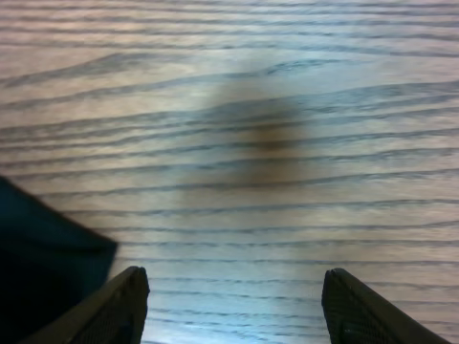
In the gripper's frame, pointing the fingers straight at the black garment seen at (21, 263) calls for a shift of 100 millimeters left and 28 millimeters down.
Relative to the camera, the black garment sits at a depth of 144 millimeters.
